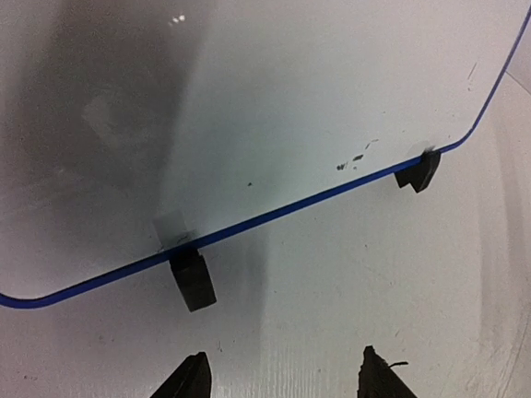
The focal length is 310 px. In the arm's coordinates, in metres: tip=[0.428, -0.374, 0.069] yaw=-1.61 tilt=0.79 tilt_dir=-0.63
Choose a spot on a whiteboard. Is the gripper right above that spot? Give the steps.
Whiteboard: pixel (277, 105)
Where the gripper would land: (227, 333)
Offset right in the picture ≈ -0.011 m, after correcting for the viewing angle (in raw pixels, the point is right of the landing spot)
Offset up in the picture ≈ 0.082 m
Picture right, in the arm's axes = (cos(yaw), sin(yaw)) = (cos(-1.61), sin(-1.61)) = (-0.039, -0.999)
Picture up, in the arm's axes = (-sin(yaw), cos(yaw)) = (0.999, -0.039)
Move = offset right × picture right + offset up × picture up = -0.011 × (-0.039, -0.999) + 0.082 × (0.999, -0.039) = (0.082, 0.008) m
Target = tip + move = (0.428, -0.374) + (0.082, 0.008) = (0.510, -0.366) m
Distance to move = √(0.082² + 0.008²) = 0.082 m
Lined up (within 0.02 m)? 0.082 ≥ 0.02, so no
